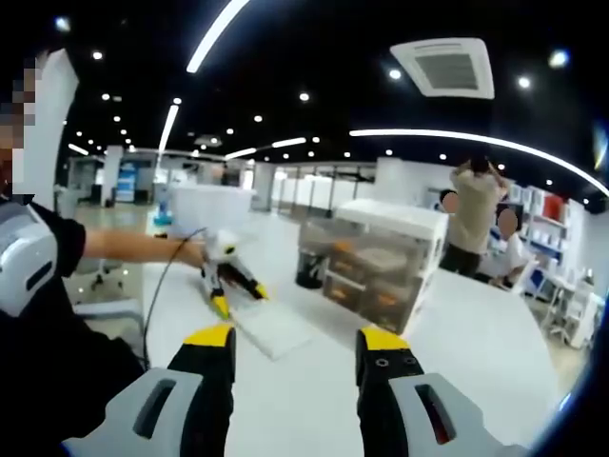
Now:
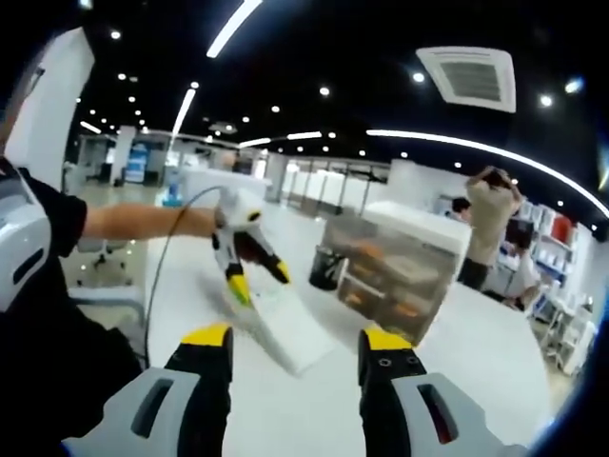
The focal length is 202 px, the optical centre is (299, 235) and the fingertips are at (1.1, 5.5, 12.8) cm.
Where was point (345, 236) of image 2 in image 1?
[324, 236]
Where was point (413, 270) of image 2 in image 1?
[384, 260]
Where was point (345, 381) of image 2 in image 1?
[339, 375]
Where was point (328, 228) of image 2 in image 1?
[303, 231]
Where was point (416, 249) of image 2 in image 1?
[387, 240]
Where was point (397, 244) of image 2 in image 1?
[369, 237]
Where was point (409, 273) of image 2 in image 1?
[381, 263]
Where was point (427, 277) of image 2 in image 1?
[397, 264]
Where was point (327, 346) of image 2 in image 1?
[312, 336]
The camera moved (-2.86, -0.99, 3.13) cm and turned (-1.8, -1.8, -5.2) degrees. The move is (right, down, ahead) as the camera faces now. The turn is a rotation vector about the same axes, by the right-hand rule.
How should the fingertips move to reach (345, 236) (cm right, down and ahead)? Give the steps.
Same point in image 1: (324, 236)
Lens distortion: too large to triangulate
Estimated depth ≈ 31.5 cm
Right of the camera ≈ 7.4 cm
Down from the camera ≈ 0.1 cm
From the fingertips = (right, down, depth) - fingertips = (7.4, 0.1, 31.5) - (1.1, 5.5, 12.8) = (6.3, -5.4, 18.7) cm
Would the fingertips close on that exact spot? no
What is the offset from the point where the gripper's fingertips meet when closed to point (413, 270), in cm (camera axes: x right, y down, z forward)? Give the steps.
Same point in image 1: (384, 260)
Lens distortion: too large to triangulate
Estimated depth ≈ 22.6 cm
Right of the camera ≈ 14.5 cm
Down from the camera ≈ 4.5 cm
From the fingertips = (right, down, depth) - fingertips = (14.5, 4.5, 22.6) - (1.1, 5.5, 12.8) = (13.4, -1.0, 9.8) cm
Would the fingertips close on that exact spot? no
